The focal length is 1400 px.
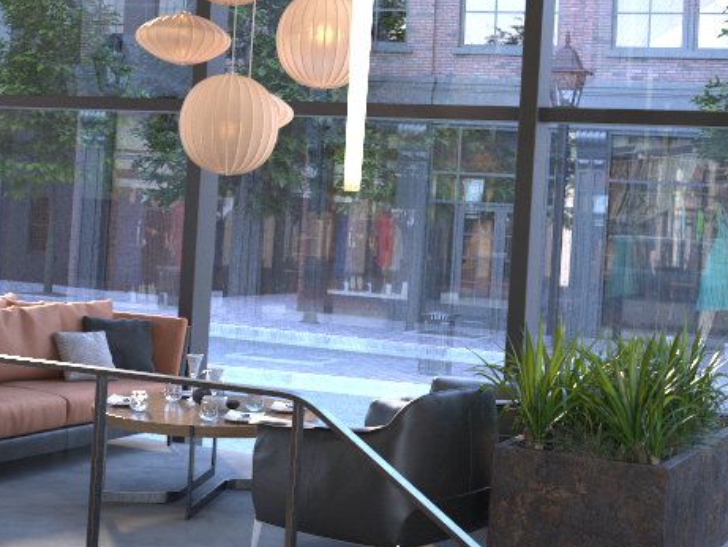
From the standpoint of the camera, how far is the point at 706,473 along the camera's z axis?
5853 mm

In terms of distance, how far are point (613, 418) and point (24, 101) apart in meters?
4.98

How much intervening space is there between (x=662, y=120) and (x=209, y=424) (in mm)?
2755

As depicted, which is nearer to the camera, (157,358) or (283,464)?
(283,464)

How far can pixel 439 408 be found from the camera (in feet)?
18.0

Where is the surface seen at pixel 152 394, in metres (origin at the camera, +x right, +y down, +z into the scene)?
(-1.08, 0.62, 7.25)

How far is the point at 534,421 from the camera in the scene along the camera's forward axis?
5515mm

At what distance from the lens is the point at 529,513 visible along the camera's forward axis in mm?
5471

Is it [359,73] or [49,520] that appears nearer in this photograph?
[359,73]

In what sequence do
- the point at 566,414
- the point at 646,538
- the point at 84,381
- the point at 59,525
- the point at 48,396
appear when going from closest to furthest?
the point at 646,538
the point at 566,414
the point at 59,525
the point at 48,396
the point at 84,381

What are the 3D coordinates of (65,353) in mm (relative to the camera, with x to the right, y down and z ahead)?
(-1637, 435, 7766)

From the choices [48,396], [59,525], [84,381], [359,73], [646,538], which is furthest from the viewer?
[84,381]

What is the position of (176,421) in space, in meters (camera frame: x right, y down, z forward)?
(-0.85, 0.67, 6.42)

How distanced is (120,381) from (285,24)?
2366 mm

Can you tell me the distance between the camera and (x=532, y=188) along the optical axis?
7371 mm

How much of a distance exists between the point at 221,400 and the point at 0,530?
1230 mm

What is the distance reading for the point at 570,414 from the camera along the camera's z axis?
5857 mm

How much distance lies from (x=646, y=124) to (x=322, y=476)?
2.79m

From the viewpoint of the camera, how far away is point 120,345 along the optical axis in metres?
8.05

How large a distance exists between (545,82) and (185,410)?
2.56m

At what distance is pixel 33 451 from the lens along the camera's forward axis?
708cm

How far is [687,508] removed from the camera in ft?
18.3
